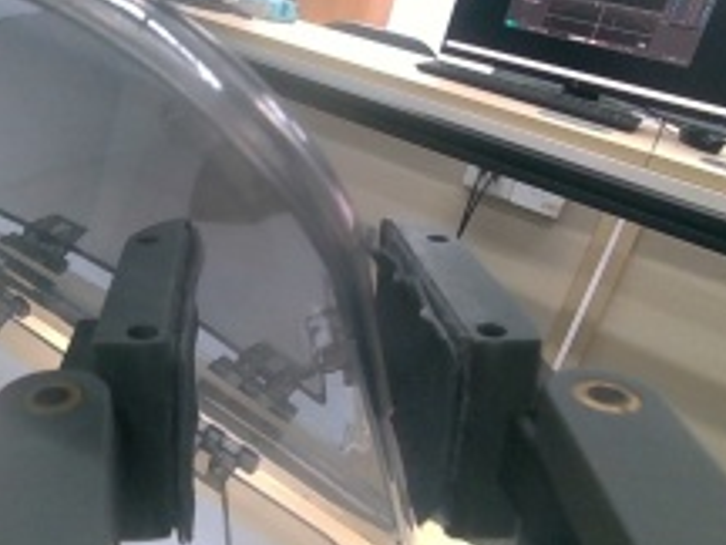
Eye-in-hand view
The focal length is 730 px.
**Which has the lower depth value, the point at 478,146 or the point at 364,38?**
The point at 478,146 is in front.

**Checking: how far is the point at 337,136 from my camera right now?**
I'd say 4.8 ft.

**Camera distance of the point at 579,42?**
I'd estimate 5.2 ft.

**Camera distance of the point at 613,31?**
Depth: 5.1 ft.

